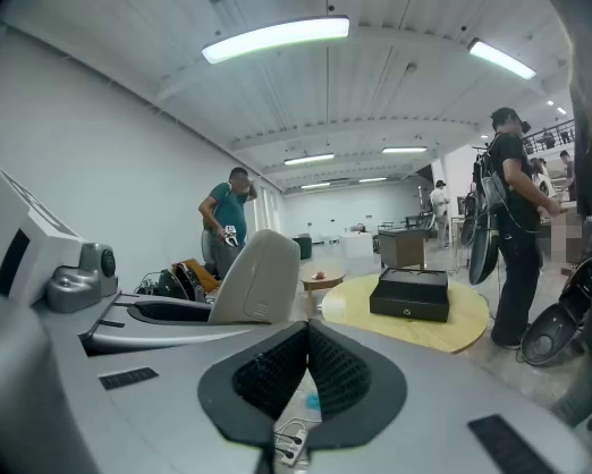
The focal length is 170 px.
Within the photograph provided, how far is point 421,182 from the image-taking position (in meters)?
4.596

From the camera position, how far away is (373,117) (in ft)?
8.839

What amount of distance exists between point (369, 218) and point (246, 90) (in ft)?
14.998

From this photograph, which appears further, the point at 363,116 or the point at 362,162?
the point at 362,162

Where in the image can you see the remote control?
[230, 235]

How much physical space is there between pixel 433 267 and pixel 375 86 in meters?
3.106

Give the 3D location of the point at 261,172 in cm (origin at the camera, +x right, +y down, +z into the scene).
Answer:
(-99.8, -182.2, 469.4)

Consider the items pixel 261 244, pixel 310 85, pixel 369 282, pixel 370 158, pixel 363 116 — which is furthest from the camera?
pixel 370 158

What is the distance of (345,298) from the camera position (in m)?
0.671

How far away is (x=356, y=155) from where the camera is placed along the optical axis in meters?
4.450

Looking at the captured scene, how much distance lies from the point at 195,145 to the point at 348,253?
4188 millimetres

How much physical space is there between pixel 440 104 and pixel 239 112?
3567 mm

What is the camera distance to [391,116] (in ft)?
8.625

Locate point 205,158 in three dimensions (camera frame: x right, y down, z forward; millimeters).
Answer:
(-1626, -1401, 2747)

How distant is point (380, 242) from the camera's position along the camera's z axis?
3036 mm

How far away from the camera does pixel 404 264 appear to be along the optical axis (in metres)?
2.333

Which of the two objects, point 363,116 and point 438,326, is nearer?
point 438,326

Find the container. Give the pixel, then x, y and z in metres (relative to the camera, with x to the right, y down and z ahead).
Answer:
[414,295], at (0.422, 0.212, 0.519)

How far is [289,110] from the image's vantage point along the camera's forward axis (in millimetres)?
2463
